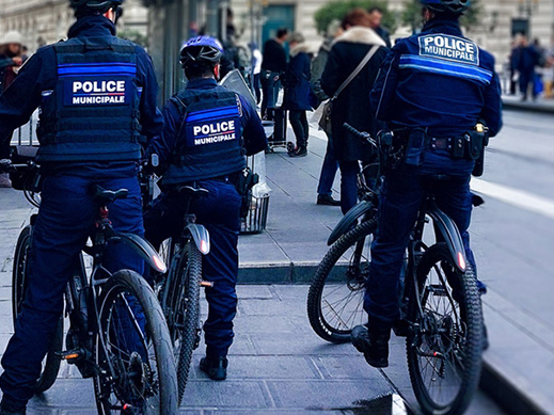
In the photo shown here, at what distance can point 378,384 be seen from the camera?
18.3 ft

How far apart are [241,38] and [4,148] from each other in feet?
56.0

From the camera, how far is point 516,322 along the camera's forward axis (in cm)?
677

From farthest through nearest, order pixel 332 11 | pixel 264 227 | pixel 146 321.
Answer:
pixel 332 11 > pixel 264 227 > pixel 146 321

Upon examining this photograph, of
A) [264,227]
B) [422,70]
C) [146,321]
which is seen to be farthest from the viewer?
[264,227]

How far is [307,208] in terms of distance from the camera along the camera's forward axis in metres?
6.41

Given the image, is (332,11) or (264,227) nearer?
(264,227)

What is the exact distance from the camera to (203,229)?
5099 mm

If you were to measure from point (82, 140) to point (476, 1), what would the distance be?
6243mm

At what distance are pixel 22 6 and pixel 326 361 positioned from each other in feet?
52.6

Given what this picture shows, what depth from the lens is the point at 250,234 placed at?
21.0ft

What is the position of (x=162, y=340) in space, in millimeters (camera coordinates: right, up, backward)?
(-412, -483, -4057)

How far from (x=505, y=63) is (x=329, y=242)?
339cm

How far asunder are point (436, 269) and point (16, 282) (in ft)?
6.37

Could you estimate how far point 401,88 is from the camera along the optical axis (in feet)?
17.2

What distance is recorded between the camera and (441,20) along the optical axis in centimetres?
529

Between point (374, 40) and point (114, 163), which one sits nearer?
point (114, 163)

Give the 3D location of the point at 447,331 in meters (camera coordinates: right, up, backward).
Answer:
(0.75, -0.54, -5.06)

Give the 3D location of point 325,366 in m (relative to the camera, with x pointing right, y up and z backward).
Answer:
(0.24, -0.80, -5.73)

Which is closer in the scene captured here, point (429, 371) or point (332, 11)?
point (429, 371)

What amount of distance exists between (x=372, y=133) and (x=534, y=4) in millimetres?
8881

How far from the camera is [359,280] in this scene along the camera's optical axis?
5852mm

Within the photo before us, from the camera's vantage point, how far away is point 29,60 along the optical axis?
4.51m
